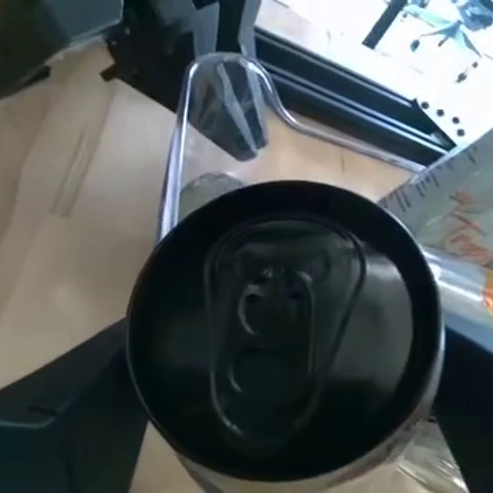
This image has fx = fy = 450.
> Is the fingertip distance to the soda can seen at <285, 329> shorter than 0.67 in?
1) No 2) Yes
1
